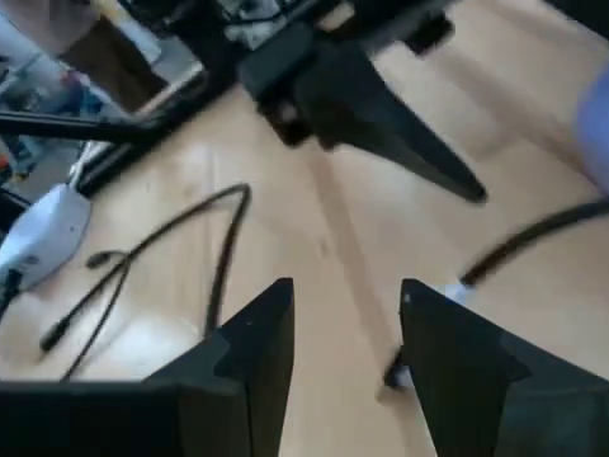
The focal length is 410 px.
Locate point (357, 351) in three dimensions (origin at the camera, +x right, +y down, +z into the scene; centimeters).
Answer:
(2.5, 5.7, 19.2)

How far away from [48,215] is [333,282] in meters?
0.389

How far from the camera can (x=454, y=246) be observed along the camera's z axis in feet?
0.639

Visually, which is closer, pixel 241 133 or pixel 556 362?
pixel 556 362

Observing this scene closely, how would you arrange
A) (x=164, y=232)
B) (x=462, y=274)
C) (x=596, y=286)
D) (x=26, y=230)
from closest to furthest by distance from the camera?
(x=596, y=286) < (x=462, y=274) < (x=164, y=232) < (x=26, y=230)

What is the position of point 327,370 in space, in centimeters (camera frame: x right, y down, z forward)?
(1.1, 6.7, 19.5)

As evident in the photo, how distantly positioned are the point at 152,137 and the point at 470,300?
0.445 metres

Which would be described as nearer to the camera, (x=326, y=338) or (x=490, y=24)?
(x=326, y=338)

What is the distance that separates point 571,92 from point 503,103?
1.33 inches

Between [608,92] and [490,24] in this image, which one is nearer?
[608,92]

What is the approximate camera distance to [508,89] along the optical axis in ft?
0.769

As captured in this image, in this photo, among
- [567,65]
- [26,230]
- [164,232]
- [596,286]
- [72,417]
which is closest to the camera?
[72,417]

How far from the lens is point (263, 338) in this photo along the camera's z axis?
0.071 metres

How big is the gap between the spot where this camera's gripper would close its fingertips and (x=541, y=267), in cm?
10.2

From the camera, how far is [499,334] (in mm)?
73

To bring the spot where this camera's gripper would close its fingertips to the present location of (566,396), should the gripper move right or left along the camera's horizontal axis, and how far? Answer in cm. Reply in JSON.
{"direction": "right", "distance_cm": 1.9}

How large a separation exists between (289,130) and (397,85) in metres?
0.145

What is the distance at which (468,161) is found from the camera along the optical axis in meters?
0.220

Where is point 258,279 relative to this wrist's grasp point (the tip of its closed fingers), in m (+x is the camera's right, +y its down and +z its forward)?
(-0.042, 0.015, 0.154)

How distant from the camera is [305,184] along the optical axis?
0.294m

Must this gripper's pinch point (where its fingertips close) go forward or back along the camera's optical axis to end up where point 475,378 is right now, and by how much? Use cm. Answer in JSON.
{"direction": "back", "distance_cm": 4.1}

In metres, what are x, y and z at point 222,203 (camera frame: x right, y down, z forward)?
(-0.068, -0.021, 0.344)

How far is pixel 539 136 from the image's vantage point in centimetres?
20.3

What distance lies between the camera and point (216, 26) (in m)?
0.450

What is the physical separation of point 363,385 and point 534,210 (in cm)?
10.9

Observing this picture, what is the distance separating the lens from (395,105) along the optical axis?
15.7cm

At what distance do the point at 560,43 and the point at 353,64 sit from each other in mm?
157
